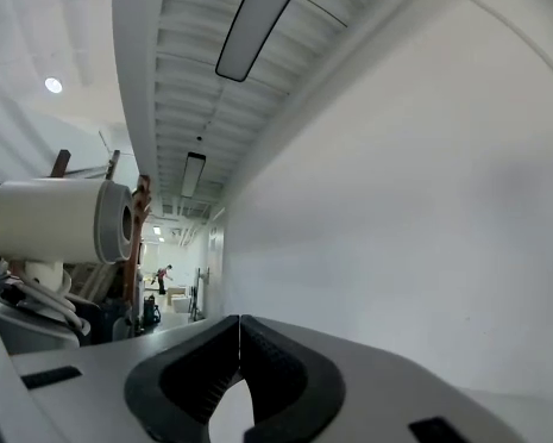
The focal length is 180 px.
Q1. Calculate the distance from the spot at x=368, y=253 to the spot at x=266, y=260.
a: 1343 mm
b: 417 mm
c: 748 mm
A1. c: 748 mm

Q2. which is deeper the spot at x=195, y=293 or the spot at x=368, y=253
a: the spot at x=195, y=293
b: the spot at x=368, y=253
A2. a: the spot at x=195, y=293

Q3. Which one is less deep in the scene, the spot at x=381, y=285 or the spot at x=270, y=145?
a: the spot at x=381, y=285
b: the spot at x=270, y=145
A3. a: the spot at x=381, y=285

